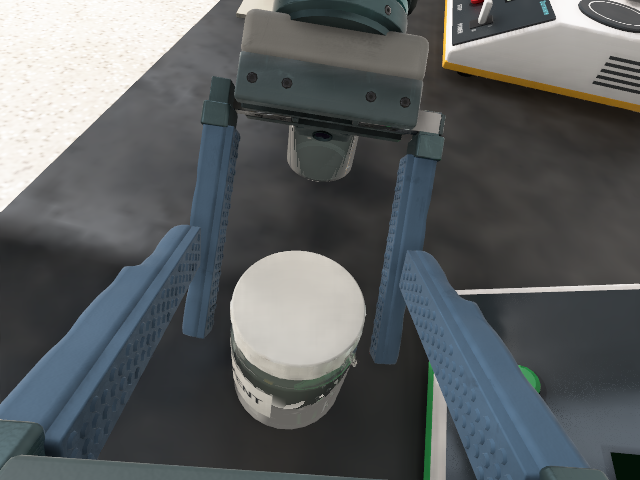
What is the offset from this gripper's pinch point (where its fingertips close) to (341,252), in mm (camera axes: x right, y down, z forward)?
(23, 2, 142)

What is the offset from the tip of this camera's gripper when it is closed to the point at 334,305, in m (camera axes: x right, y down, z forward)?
(0.013, 0.022, 0.017)

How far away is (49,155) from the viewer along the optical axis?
5.198 feet

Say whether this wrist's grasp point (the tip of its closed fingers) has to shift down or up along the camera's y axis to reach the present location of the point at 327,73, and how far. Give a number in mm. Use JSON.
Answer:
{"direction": "up", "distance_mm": 79}

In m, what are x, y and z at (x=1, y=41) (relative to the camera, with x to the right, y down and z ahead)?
(-1.563, -0.974, 2.052)

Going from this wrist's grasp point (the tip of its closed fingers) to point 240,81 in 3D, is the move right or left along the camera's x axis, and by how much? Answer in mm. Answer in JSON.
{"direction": "left", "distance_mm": 28}

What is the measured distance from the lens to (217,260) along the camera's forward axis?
199 millimetres

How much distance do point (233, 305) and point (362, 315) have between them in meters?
0.056

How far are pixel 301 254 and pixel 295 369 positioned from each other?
5.6 centimetres

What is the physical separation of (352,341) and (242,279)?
56mm

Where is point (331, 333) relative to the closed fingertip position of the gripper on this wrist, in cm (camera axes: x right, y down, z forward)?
(1.1, 3.2, 0.8)

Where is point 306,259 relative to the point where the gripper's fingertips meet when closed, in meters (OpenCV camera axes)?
(0.000, 0.002, 0.032)

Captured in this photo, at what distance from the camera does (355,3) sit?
16.8 cm

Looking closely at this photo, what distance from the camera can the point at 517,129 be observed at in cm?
45.1

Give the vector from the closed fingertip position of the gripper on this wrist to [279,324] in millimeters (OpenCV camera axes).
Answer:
(-10, 29, 8)

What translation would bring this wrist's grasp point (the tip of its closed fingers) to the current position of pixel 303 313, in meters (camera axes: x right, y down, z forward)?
(-0.001, 0.025, 0.013)

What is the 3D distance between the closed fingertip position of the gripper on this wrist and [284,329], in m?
0.032

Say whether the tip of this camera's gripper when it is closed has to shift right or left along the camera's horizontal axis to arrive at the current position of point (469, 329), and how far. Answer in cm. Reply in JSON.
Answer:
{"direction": "right", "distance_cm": 4.8}

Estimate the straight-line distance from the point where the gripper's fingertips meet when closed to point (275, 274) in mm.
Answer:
29

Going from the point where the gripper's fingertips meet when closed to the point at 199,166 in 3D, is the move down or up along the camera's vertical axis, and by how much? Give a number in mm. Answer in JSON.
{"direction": "up", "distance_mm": 41}
